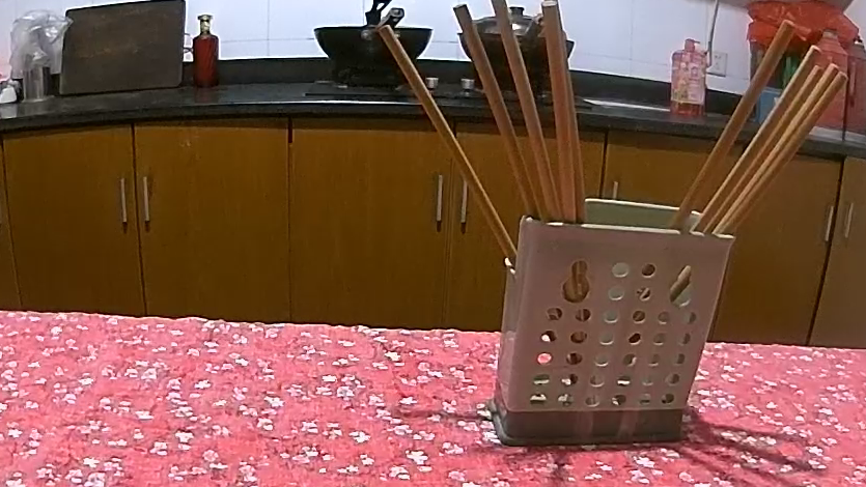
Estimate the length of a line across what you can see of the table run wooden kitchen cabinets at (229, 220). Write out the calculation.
Physical size ≈ 35.3 cm
Endpoints: (145, 222), (289, 220)
Size in pixels = √((289 − 145)² + (222 − 220)²) = 144 px
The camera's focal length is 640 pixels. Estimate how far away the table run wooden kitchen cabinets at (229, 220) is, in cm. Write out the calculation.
Distance = focal length × physical size / size in pixels = 640 × 35.3 / 144 = 156.9 cm
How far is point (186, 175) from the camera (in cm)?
144.6
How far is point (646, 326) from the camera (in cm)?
35.5
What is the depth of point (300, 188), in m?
1.466
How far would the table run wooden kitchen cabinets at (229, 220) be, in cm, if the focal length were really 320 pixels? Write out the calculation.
Distance = focal length × physical size / size in pixels = 320 × 35.3 / 144 = 78.4 cm
